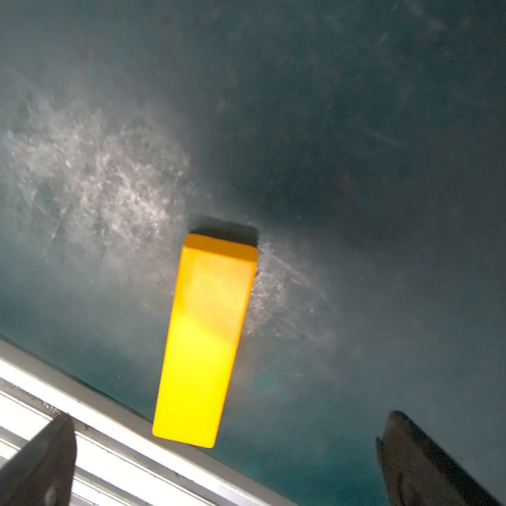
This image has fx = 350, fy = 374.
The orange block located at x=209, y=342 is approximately 0.030 metres in width.
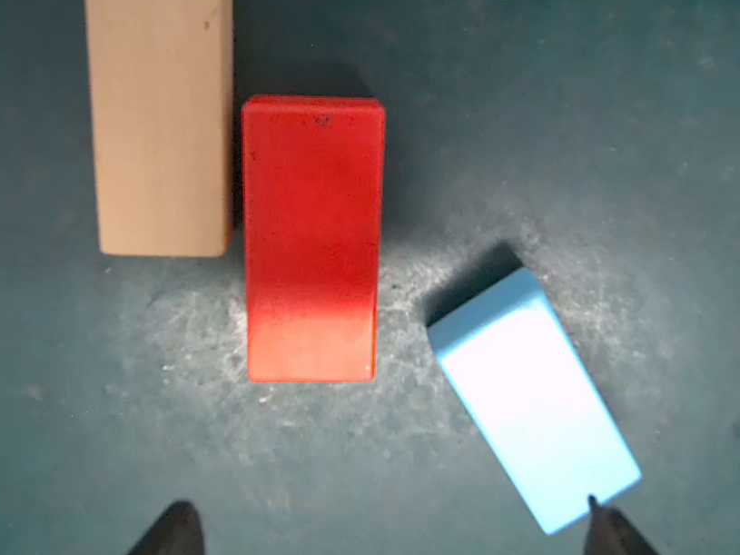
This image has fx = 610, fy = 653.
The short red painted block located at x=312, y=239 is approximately 0.026 metres in width.
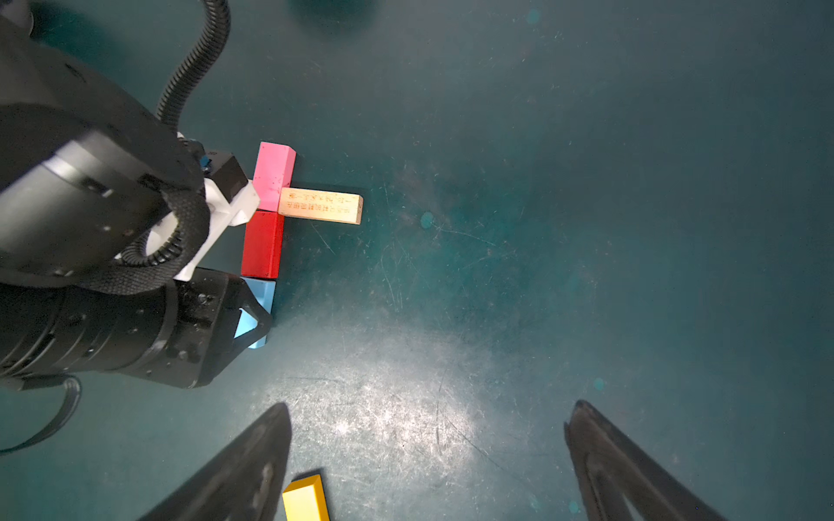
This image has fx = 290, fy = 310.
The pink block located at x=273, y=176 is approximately 0.034 metres in width.
